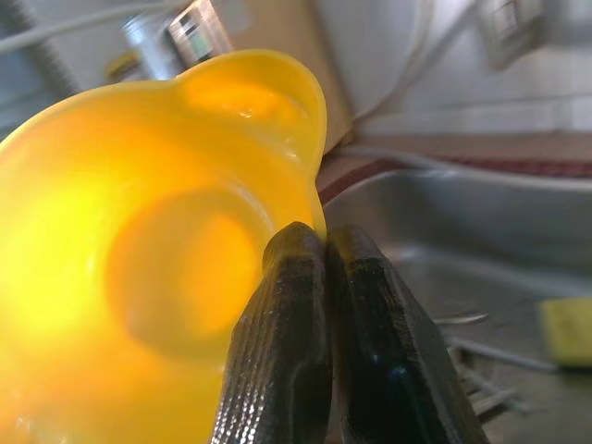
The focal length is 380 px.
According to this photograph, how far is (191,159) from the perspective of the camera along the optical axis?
137 millimetres

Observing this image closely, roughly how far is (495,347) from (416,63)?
14.21 inches

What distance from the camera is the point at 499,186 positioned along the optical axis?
15.57 inches

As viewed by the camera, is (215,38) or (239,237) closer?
(239,237)

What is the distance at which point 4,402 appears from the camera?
0.394 ft

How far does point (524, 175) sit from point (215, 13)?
0.416m

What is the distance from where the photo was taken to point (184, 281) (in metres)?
0.140

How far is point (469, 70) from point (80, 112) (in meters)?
0.454

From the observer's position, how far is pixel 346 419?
63 mm

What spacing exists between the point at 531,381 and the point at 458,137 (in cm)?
30.1

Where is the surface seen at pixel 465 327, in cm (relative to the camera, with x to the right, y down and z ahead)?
(20.0, 12.9, 42.9)

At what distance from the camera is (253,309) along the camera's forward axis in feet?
0.216

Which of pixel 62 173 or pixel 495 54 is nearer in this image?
pixel 62 173

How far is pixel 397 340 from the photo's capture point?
5.7 centimetres

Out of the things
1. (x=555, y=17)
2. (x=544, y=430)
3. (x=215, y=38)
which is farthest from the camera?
(x=215, y=38)

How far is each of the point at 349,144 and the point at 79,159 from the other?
53.5 centimetres

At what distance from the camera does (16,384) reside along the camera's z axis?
123 millimetres

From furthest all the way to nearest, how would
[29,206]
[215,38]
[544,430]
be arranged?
[215,38] > [544,430] > [29,206]

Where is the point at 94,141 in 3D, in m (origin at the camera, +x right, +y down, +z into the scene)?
(-0.067, -0.026, 0.123)

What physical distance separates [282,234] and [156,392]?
83 mm

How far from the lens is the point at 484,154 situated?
43.2cm

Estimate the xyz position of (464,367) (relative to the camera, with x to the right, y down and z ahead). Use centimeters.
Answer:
(18.2, 16.0, 39.2)

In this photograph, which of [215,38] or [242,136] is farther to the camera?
[215,38]
